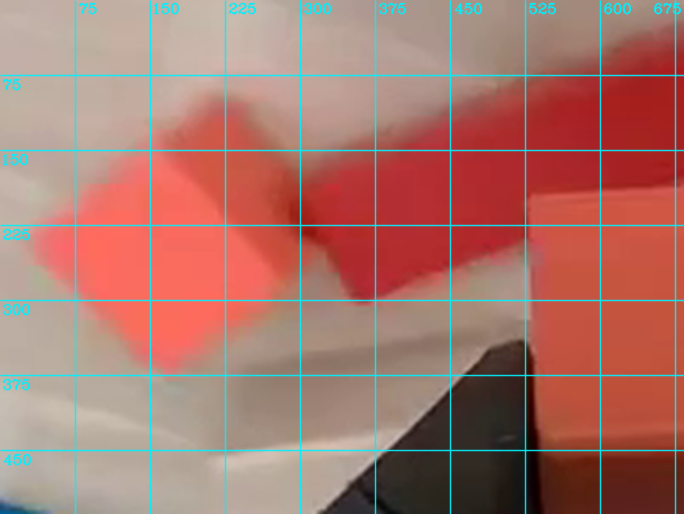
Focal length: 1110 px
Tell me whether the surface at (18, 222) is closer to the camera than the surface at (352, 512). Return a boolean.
false
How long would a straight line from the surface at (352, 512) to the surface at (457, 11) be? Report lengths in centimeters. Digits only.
13.2
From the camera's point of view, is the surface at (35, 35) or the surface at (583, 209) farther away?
surface at (35, 35)
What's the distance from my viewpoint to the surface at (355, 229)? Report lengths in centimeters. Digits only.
19.6
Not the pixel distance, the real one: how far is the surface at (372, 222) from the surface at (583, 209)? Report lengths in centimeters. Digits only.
9.3
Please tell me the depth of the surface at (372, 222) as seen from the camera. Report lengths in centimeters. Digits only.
19.5
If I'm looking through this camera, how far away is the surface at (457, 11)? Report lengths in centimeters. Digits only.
19.1
